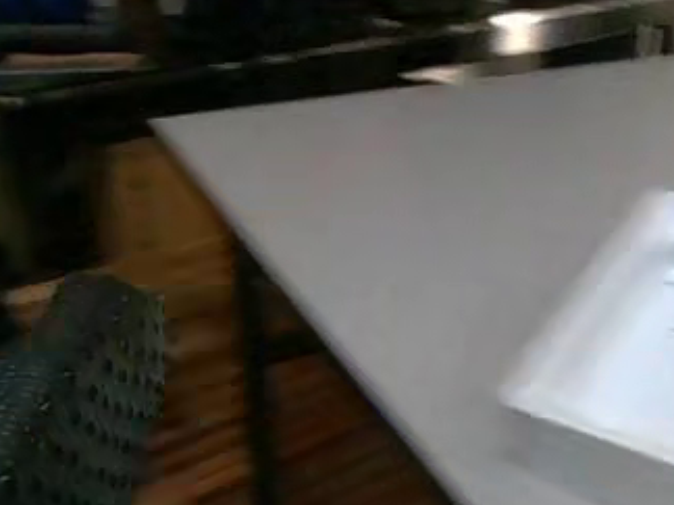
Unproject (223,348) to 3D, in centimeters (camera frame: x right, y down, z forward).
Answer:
(-11.0, 9.2, 83.3)

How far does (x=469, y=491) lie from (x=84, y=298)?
21.4cm

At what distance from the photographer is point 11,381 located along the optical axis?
74 mm

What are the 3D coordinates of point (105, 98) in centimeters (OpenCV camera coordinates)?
(-24.8, -16.6, 91.9)

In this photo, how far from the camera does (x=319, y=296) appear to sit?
41.7 centimetres

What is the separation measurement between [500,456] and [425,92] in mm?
561

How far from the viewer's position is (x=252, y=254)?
481 mm

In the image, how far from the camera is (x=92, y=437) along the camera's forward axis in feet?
0.258

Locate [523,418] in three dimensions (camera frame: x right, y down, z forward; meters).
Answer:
(0.069, 0.061, 0.310)

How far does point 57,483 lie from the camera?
0.072 meters

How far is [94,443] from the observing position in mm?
79

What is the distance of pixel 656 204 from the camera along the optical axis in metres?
0.367

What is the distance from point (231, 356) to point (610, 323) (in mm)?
569

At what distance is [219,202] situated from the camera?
549 millimetres

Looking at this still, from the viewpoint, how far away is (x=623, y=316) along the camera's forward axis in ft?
1.095
